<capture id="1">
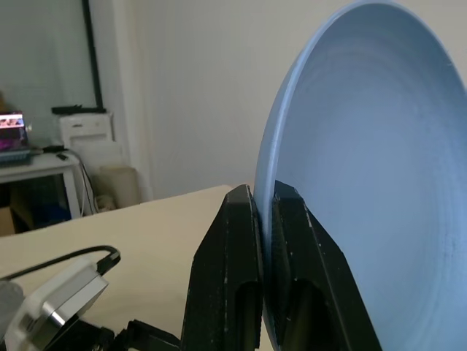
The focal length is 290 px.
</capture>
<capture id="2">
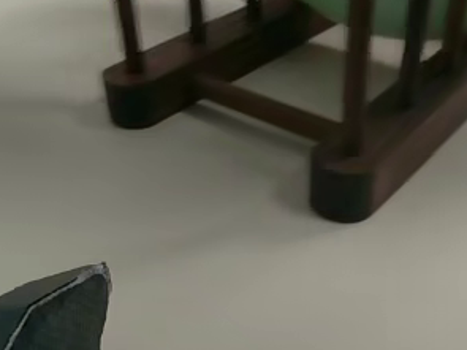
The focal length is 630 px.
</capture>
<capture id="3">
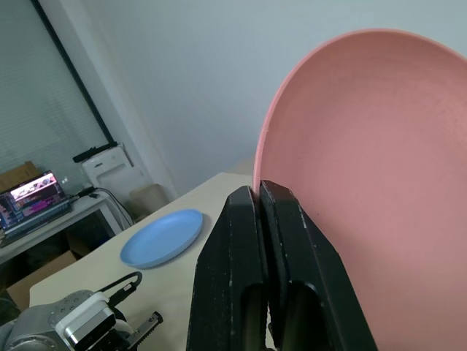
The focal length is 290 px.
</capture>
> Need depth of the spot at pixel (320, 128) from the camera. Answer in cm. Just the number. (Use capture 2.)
22.8
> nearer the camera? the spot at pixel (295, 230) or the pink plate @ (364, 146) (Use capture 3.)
spot at pixel (295, 230)
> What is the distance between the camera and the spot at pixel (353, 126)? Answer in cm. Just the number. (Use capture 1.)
13.8
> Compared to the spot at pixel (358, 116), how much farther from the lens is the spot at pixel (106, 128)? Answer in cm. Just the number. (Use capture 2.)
6.8
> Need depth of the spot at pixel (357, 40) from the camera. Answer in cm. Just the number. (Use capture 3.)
12.6
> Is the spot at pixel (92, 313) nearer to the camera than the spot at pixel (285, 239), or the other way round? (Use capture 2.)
spot at pixel (92, 313)
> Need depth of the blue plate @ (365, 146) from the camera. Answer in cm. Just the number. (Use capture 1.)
14.3
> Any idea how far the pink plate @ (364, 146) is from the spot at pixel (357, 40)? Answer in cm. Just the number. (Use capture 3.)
4.7
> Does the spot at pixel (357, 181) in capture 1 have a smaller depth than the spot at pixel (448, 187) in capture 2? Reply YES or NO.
YES
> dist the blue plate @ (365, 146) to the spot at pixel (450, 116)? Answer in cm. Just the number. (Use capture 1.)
7.6
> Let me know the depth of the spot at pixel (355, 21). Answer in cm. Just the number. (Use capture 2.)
18.5
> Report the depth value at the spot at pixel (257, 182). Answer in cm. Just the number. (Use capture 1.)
8.0
